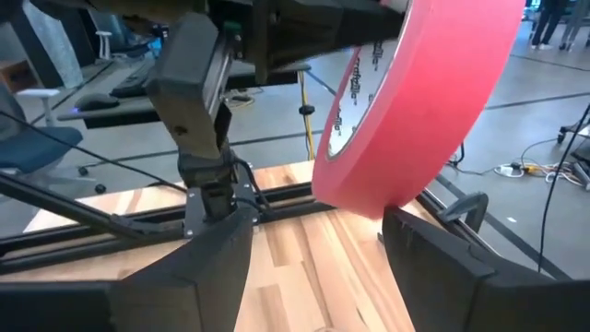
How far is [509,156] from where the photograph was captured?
2.361 m

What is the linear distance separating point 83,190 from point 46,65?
286.9 cm

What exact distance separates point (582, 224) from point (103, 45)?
18.578 ft

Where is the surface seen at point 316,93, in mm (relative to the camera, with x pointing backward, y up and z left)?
(-3418, 849, -271)

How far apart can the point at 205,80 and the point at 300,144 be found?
2518mm

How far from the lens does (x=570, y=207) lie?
5.968 ft

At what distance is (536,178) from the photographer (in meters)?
2.095

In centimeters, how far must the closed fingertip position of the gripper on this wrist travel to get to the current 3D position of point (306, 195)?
47.9

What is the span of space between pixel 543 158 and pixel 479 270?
2951 millimetres

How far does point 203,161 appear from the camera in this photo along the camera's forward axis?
1.449ft

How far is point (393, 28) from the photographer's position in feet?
0.488

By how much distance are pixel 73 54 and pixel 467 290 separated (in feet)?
16.933

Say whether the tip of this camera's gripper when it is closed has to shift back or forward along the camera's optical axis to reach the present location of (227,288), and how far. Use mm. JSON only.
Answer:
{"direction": "back", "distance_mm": 33}

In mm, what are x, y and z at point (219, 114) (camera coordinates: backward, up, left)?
(-154, 27, 38)

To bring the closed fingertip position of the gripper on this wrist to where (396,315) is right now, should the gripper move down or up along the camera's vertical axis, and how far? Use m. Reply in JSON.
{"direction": "down", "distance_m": 0.170}

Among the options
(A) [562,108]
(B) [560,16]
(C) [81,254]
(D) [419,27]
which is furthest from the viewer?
(B) [560,16]

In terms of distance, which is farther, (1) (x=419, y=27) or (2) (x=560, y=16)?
(2) (x=560, y=16)

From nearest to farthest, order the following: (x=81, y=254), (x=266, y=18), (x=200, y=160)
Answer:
(x=266, y=18) → (x=200, y=160) → (x=81, y=254)

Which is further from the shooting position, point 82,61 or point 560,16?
point 560,16

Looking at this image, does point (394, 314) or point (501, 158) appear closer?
point (394, 314)

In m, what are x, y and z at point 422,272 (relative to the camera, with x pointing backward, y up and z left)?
(-0.080, -0.028, -0.035)

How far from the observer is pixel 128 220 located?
19.15 inches

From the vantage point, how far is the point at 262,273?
0.444 meters

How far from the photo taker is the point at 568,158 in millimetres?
2270

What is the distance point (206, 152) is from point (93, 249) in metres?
0.471

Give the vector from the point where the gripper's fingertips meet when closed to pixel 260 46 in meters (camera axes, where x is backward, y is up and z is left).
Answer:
(-0.027, 0.074, 0.025)

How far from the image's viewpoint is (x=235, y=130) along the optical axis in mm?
2918
